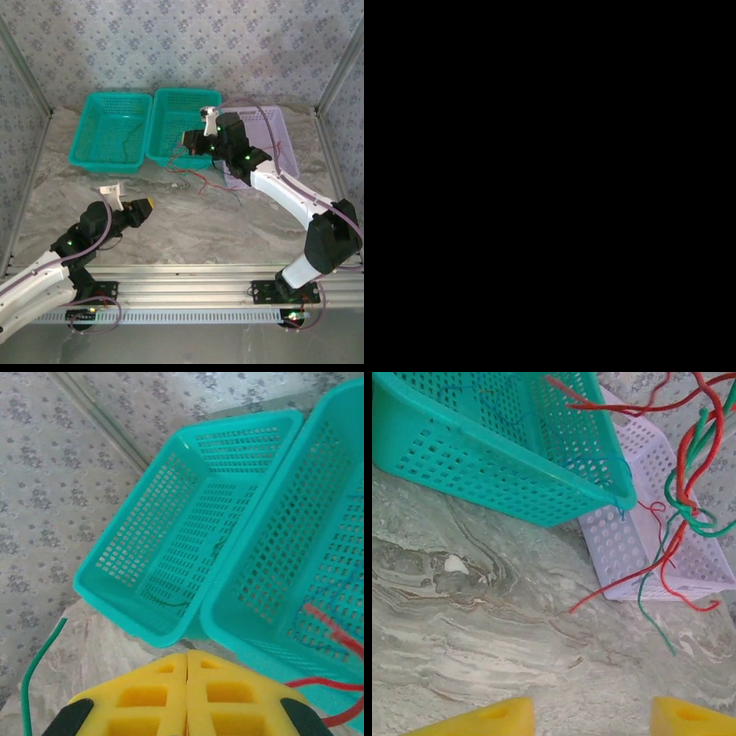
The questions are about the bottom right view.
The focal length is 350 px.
**Question:** Would you need to slide right to line up with the purple basket at (640,545)?
**Answer:** yep

**Question:** How far is the purple basket at (640,545) from me, looking through this camera? Reply in plain English.
**Answer:** I'd estimate 0.39m.

